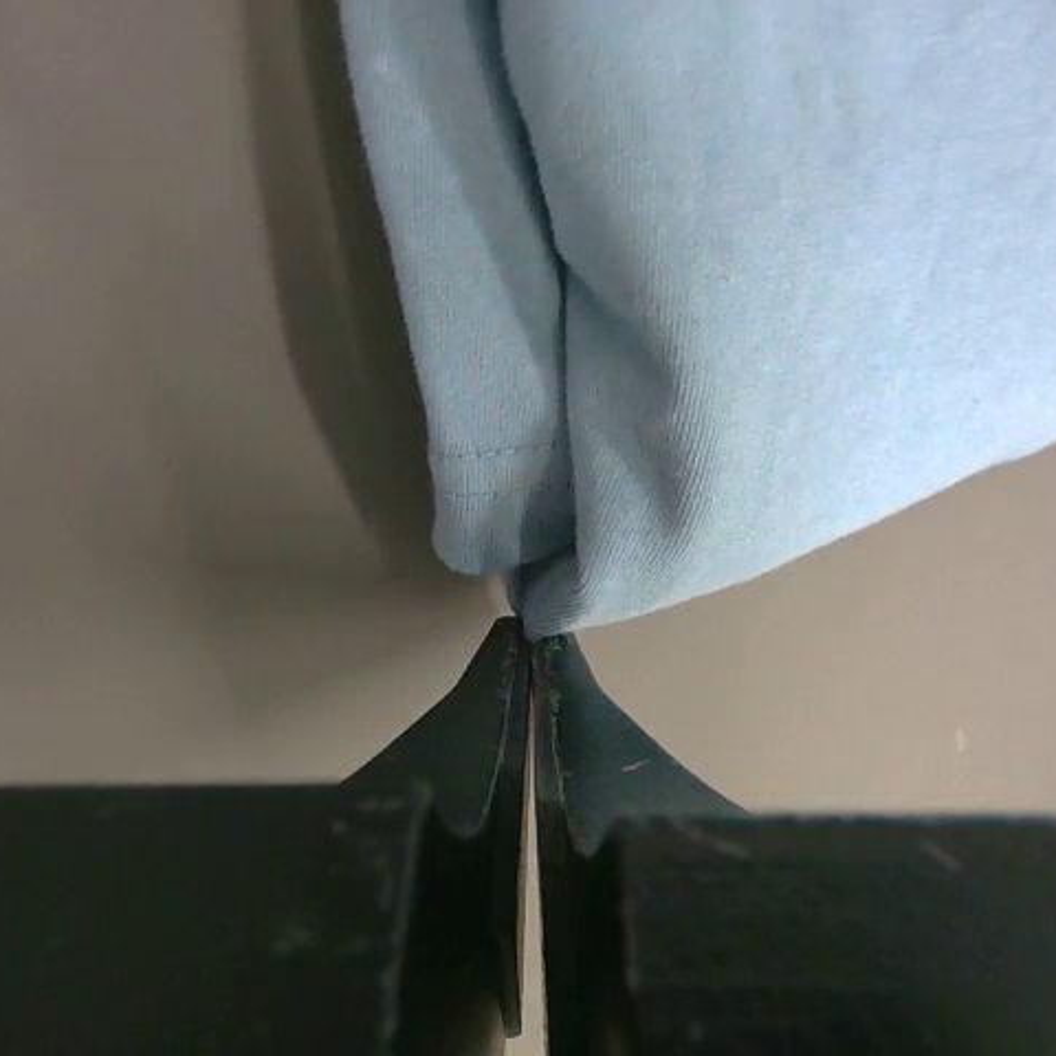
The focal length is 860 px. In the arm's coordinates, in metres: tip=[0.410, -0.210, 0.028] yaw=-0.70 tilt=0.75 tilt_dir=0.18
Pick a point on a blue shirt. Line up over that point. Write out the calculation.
Blue shirt: pixel (801, 289)
Where the gripper would land: (500, 617)
Offset right in the image: about 0.024 m
Offset up in the image: about 0.058 m
Image right, in the arm's axes = (cos(yaw), sin(yaw)) = (cos(-0.70), sin(-0.70)) = (0.765, -0.644)
Image up, in the arm's axes = (-sin(yaw), cos(yaw)) = (0.644, 0.765)
Move = offset right * image right + offset up * image up = 0.024 * (0.765, -0.644) + 0.058 * (0.644, 0.765) = (0.056, 0.029) m
New position = tip + move = (0.410, -0.210) + (0.056, 0.029) = (0.466, -0.181) m
Length of the move = sqrt(0.056^2 + 0.029^2) = 0.063 m
Lined up already (within 0.02 m)? 0.063 >= 0.02, so no
